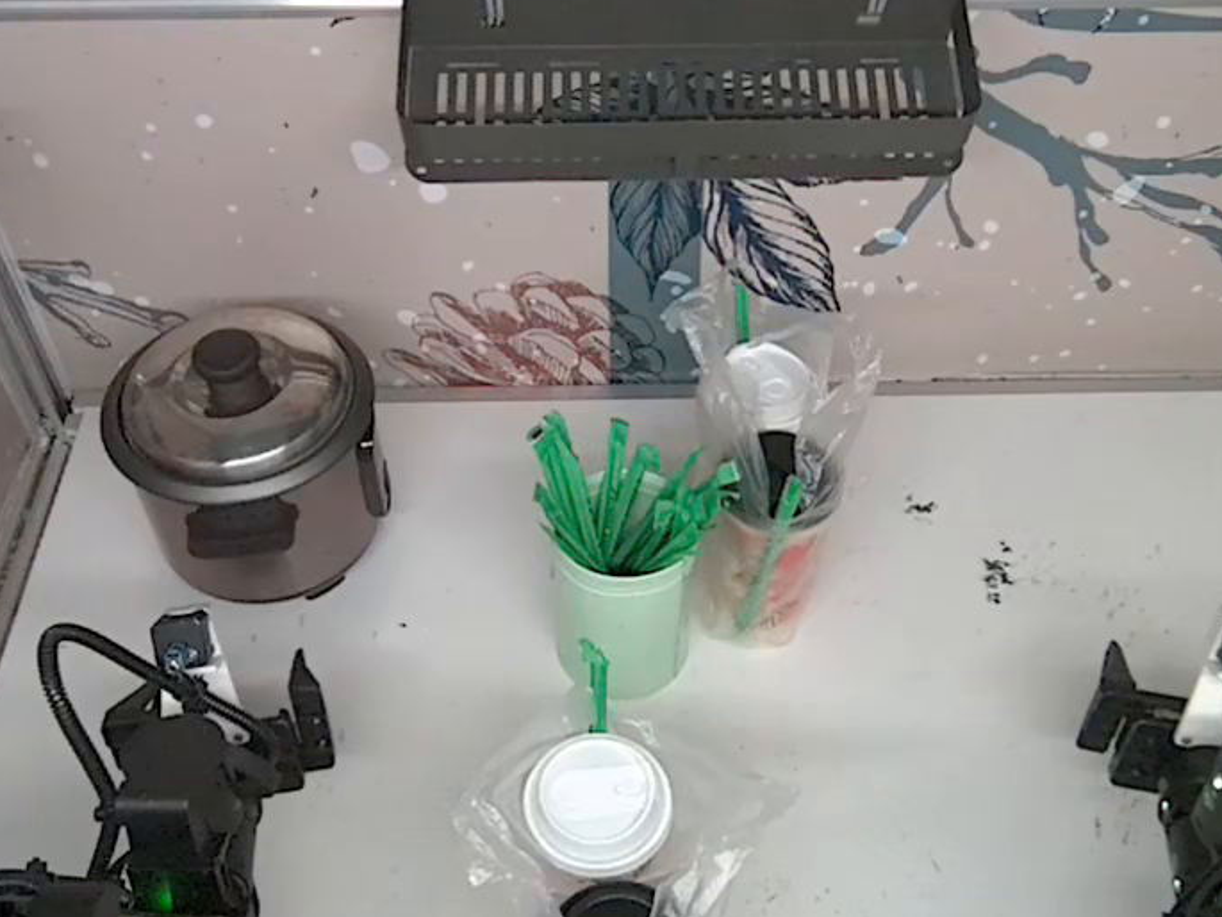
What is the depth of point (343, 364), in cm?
101.7
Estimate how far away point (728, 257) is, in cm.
118.4
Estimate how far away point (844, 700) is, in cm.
105.4
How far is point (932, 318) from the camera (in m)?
1.21
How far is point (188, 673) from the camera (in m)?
0.78
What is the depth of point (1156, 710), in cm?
83.3
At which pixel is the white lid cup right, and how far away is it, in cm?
(776, 379), 99.6 cm
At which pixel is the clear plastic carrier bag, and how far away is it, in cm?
(784, 384), 99.2 cm
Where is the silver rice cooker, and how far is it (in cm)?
(254, 455), 93.8 cm
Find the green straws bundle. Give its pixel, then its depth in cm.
(630, 514), 98.0 cm
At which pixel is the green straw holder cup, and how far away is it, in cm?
(639, 619), 96.4 cm
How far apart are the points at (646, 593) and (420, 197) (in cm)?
43.5
